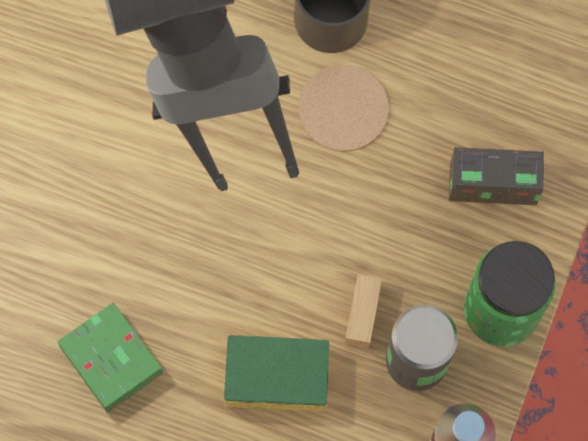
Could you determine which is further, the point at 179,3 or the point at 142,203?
the point at 142,203

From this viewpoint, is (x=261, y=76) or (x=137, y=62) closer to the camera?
(x=261, y=76)

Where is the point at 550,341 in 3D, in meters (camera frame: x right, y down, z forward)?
(0.358, 0.169, 2.950)

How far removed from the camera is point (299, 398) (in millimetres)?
2176

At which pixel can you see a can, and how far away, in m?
(421, 347), 2.106 m

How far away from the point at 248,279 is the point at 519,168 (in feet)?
1.017

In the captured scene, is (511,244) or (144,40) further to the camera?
(144,40)

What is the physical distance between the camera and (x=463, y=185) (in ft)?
7.275

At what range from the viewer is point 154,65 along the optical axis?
5.865ft

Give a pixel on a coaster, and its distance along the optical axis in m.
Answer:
[343, 107], 2.298 m

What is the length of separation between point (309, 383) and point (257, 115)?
12.26 inches

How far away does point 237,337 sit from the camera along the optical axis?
2.193 metres

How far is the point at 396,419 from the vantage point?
2.210 meters

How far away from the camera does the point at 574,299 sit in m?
2.967

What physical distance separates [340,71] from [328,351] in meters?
0.322

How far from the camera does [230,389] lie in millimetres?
2178

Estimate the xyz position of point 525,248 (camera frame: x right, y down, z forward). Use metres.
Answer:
(0.231, 0.028, 2.113)

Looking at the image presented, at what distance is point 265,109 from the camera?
5.931ft

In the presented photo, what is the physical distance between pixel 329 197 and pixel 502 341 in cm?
24.4
